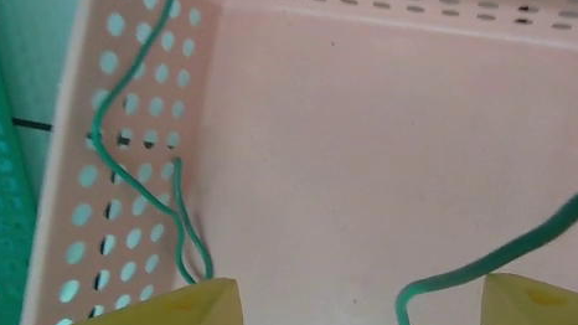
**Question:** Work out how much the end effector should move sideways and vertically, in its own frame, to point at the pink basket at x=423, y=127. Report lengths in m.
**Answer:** Right 0.031 m, down 0.030 m

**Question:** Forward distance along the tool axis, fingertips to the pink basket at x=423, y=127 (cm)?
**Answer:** ~13.1 cm

